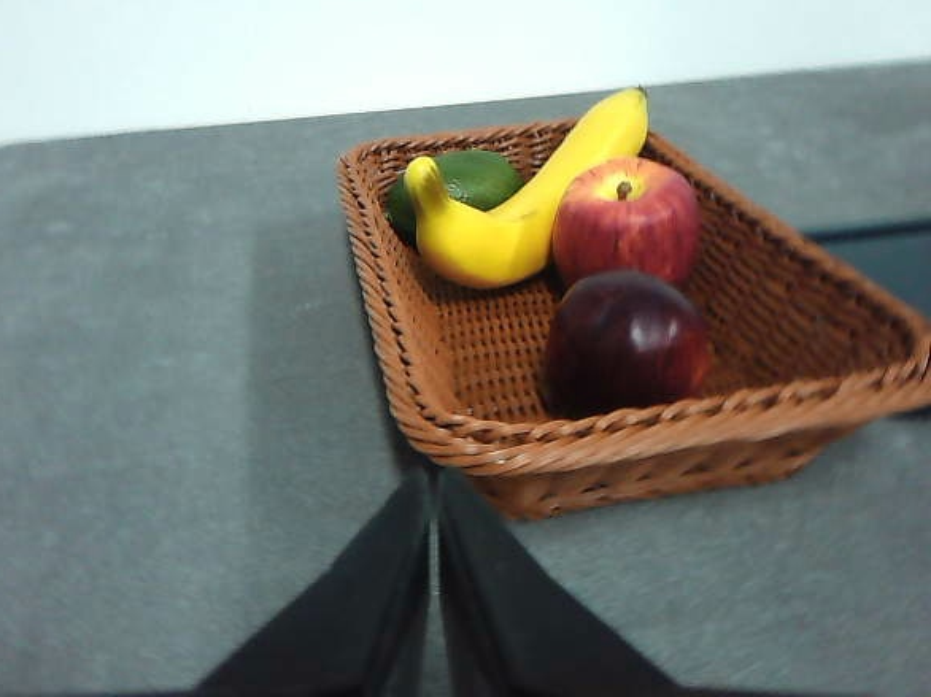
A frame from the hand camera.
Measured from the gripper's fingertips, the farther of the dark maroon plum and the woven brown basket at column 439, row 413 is the dark maroon plum.
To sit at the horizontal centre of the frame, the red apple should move left.
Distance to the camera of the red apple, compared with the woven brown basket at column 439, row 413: farther.
